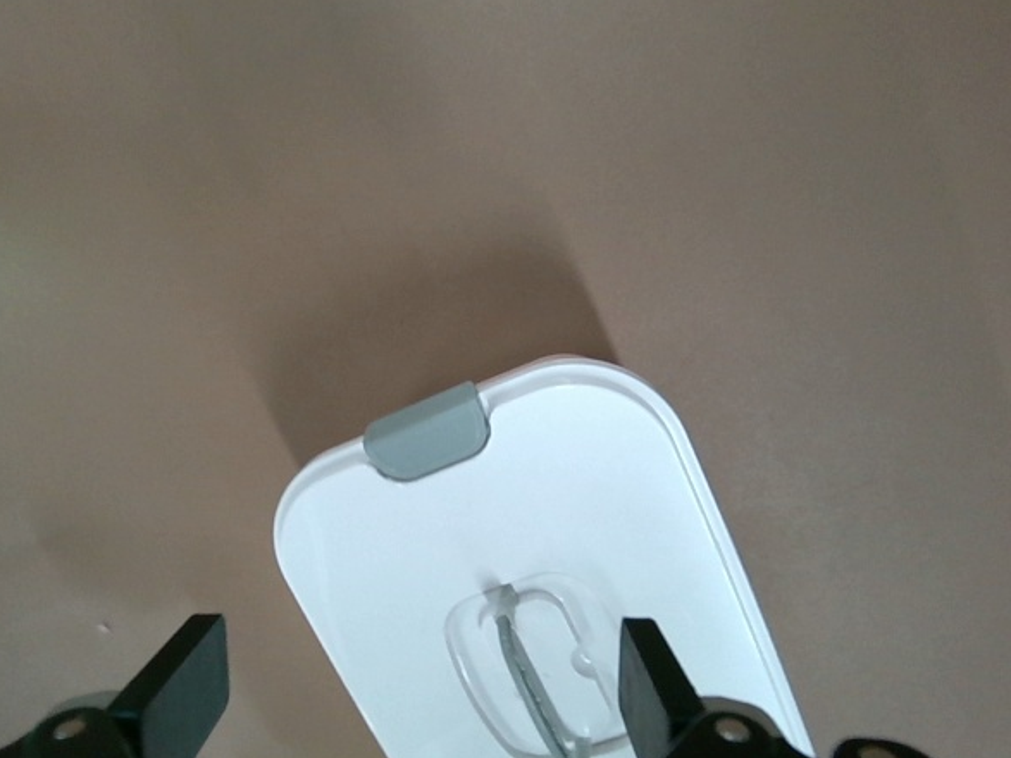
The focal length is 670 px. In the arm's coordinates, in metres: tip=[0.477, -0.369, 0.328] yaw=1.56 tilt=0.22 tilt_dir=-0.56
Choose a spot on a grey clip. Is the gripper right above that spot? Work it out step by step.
Grey clip: at (438, 431)
Where the gripper would land: (483, 431)
Gap right in the picture ≈ -0.022 m
Gap up in the picture ≈ 0.000 m
Picture right, in the arm's axes = (cos(yaw), sin(yaw)) = (cos(1.56), sin(1.56)) = (0.011, 1.000)
Picture up, in the arm's axes = (-sin(yaw), cos(yaw)) = (-1.000, 0.011)
Move = gap right · picture right + gap up · picture up = -0.022 · (0.011, 1.000) + 0.000 · (-1.000, 0.011) = (0.000, -0.022) m
Target = tip + move = (0.477, -0.369) + (0.000, -0.022) = (0.477, -0.391) m
Length of the move = √(0.000² + (-0.022)²) = 0.022 m
Lined up (within 0.02 m)? 0.022 ≥ 0.02, so no
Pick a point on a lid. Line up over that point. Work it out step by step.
Lid: at (465, 583)
Where the gripper would land: (483, 431)
Gap right in the picture ≈ -0.011 m
Gap up in the picture ≈ -0.090 m
Picture right, in the arm's axes = (cos(yaw), sin(yaw)) = (cos(1.56), sin(1.56)) = (0.011, 1.000)
Picture up, in the arm's axes = (-sin(yaw), cos(yaw)) = (-1.000, 0.011)
Move = gap right · picture right + gap up · picture up = -0.011 · (0.011, 1.000) + (-0.090) · (-1.000, 0.011) = (0.090, -0.012) m
Target = tip + move = (0.477, -0.369) + (0.090, -0.012) = (0.567, -0.381) m
Length of the move = √(0.090² + (-0.012)²) = 0.091 m
Lined up already (within 0.02 m)? 0.091 ≥ 0.02, so no
